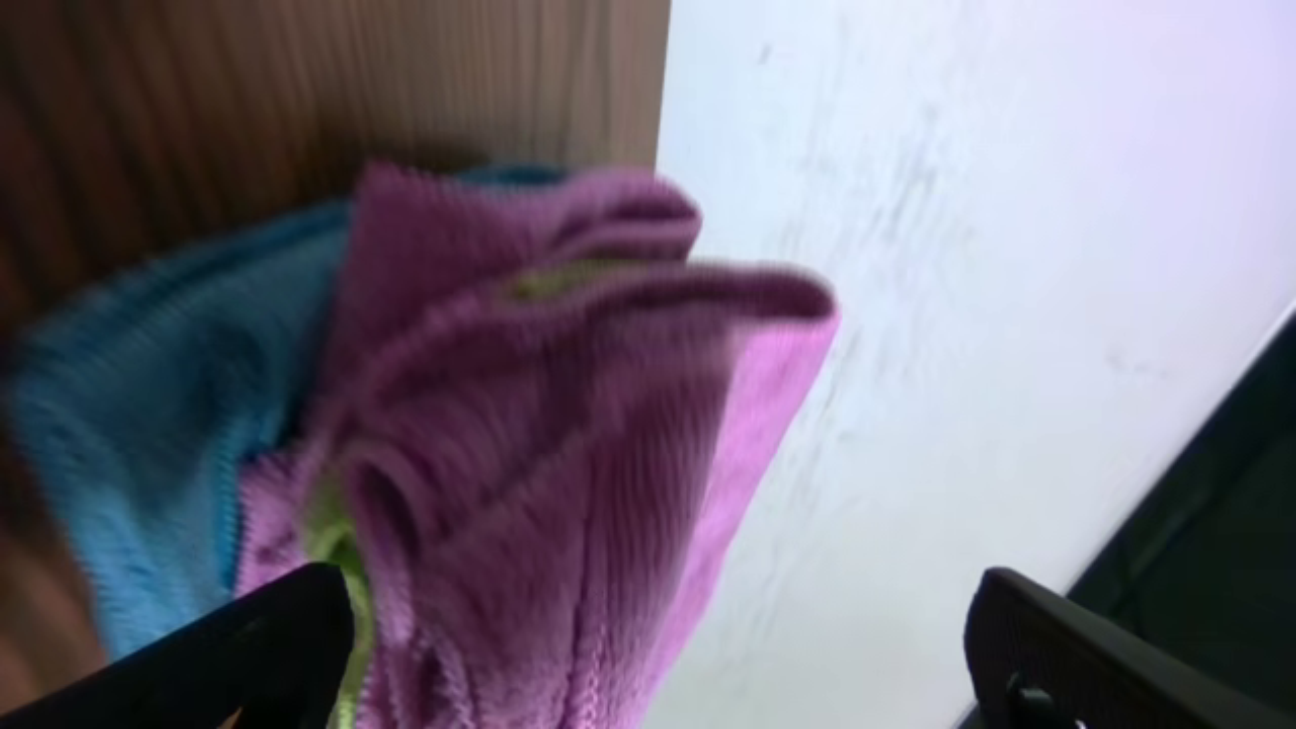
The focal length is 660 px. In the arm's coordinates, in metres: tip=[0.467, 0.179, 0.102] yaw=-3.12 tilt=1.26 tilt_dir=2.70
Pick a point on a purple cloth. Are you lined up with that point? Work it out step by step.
Purple cloth: pixel (547, 434)
Going straight down, the gripper lands at: (144, 411)
Offset right in the picture ≈ 0.028 m
Offset up in the picture ≈ -0.013 m
Picture right, in the arm's axes = (cos(yaw), sin(yaw)) = (cos(-3.12), sin(-3.12)) = (-1.000, -0.022)
Picture up, in the arm's axes = (-sin(yaw), cos(yaw)) = (0.022, -1.000)
Move = offset right · picture right + offset up · picture up = 0.028 · (-1.000, -0.022) + (-0.013) · (0.022, -1.000) = (-0.028, 0.012) m
Goal = tip + move = (0.467, 0.179) + (-0.028, 0.012) = (0.439, 0.191) m
Distance to move = √((-0.028)² + 0.012²) = 0.030 m
Lined up (within 0.02 m)? 0.030 ≥ 0.02, so no
